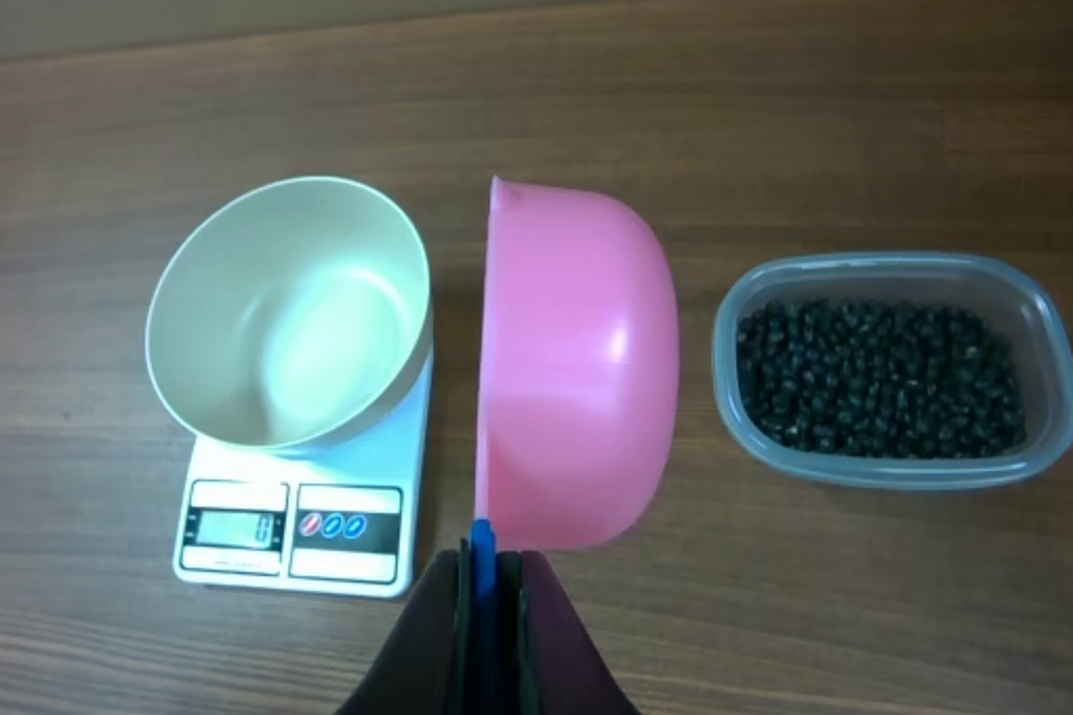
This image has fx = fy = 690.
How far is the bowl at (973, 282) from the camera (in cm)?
35.8
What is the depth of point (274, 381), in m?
0.43
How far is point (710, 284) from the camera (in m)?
0.45
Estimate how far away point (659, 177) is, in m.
0.49
